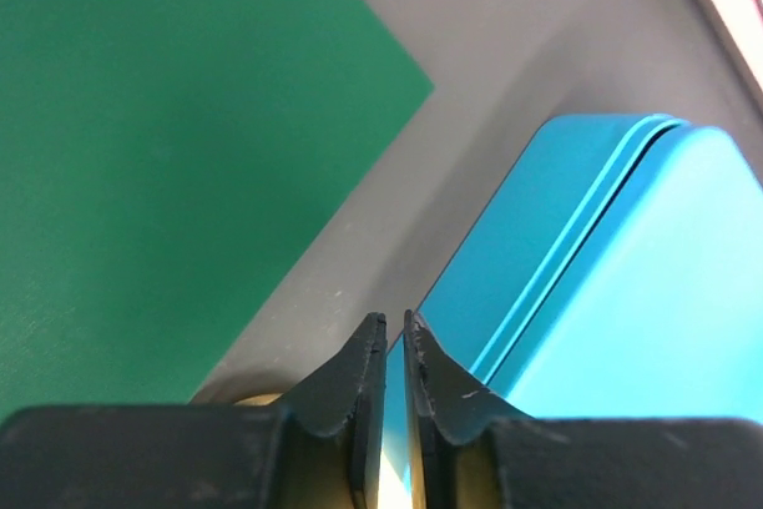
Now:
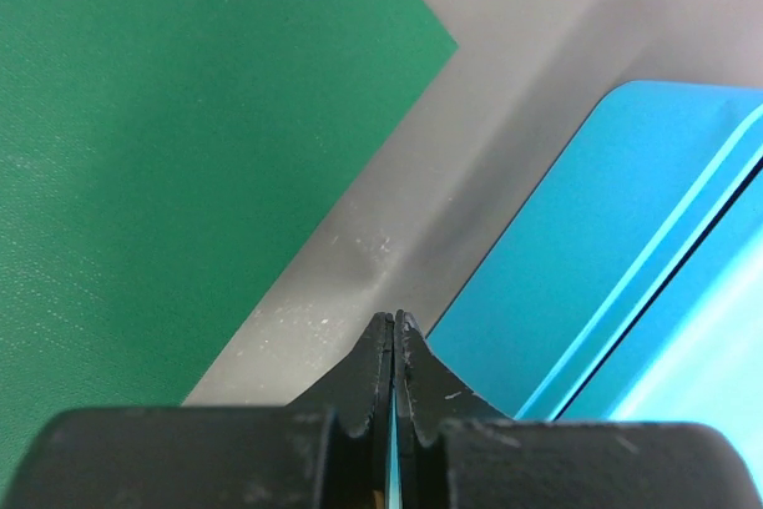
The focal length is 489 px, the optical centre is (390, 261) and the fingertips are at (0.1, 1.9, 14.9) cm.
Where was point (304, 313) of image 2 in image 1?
[322, 286]
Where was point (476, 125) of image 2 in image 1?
[446, 148]
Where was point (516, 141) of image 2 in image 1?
[475, 163]
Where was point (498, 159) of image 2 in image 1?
[462, 176]
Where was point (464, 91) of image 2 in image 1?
[437, 122]
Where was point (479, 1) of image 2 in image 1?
[447, 57]
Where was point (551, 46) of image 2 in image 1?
[500, 91]
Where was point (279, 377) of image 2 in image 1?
[302, 338]
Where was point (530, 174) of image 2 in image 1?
[486, 189]
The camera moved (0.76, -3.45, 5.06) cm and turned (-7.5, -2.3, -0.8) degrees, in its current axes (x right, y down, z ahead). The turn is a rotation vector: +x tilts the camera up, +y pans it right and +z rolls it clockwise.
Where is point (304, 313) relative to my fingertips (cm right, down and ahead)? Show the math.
Same point in image 1: (322, 286)
Lens distortion: small
With the camera's turn undone = (322, 286) rotated by (7.5, 2.3, 0.8) degrees = (342, 221)
Disparity in y = 221 - 313 = -92 px
Pixels from centre = 221 - 261 = -40 px
Depth = (focal length * move down - pixels from centre * move ahead) / disparity = (489 * (-3.45) - (-40) * 5.06) / (-92) = (-1687.05 - (-202.4)) / (-92) = -1484.65 / (-92) = 16.1 cm
Right of the camera = (x - centre x) * depth / focal length = (304 - 390) * 16.1 / 489 = -2.8 cm
Down from the camera = (y - centre y) * depth / focal length = (313 - 261) * 16.1 / 489 = 1.7 cm
From the fingertips = (right, down, depth) - fingertips = (-2.8, 1.7, 16.1) - (0.1, 1.9, 14.9) = (-2.9, -0.2, 1.2) cm
Between the fingers? maybe
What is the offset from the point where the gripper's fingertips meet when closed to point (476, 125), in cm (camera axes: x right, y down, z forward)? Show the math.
Same point in image 1: (446, 148)
Lens distortion: small
With the camera's turn undone = (446, 148) rotated by (7.5, 2.3, 0.8) degrees = (471, 78)
Disparity in y = 78 - 125 = -47 px
Pixels from centre = 78 - 261 = -183 px
Depth = (focal length * move down - pixels from centre * move ahead) / disparity = (489 * (-3.45) - (-183) * 5.06) / (-47) = (-1687.05 - (-925.98)) / (-47) = -761.07 / (-47) = 16.2 cm
Right of the camera = (x - centre x) * depth / focal length = (476 - 390) * 16.2 / 489 = 2.8 cm
Down from the camera = (y - centre y) * depth / focal length = (125 - 261) * 16.2 / 489 = -4.5 cm
From the fingertips = (right, down, depth) - fingertips = (2.8, -4.5, 16.2) - (0.1, 1.9, 14.9) = (2.7, -6.4, 1.3) cm
Between the fingers? no
